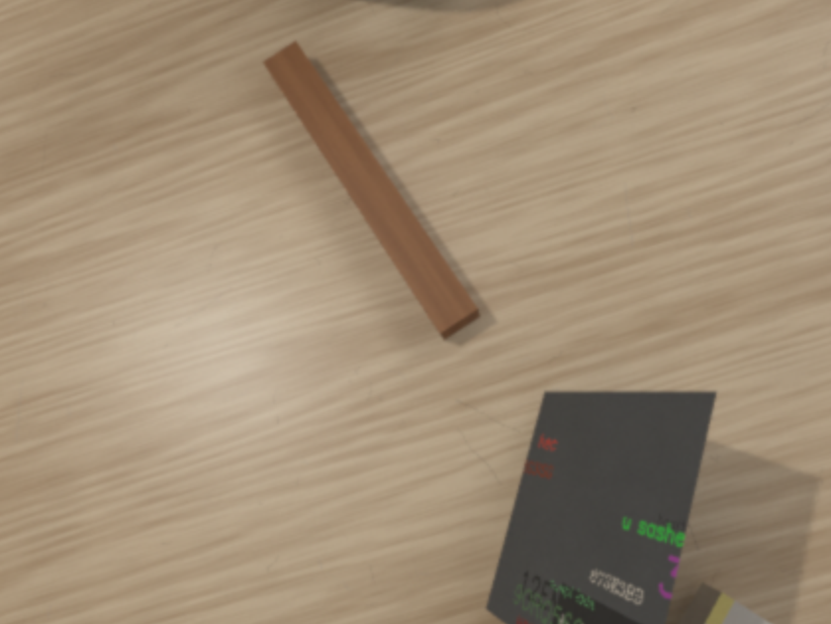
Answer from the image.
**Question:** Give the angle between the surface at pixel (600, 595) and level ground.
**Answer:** 63 deg.

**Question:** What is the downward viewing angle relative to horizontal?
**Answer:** 73 deg.

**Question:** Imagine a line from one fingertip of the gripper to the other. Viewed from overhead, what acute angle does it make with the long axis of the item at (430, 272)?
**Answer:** 58 deg.

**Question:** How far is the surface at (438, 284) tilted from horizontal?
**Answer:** 0 deg.

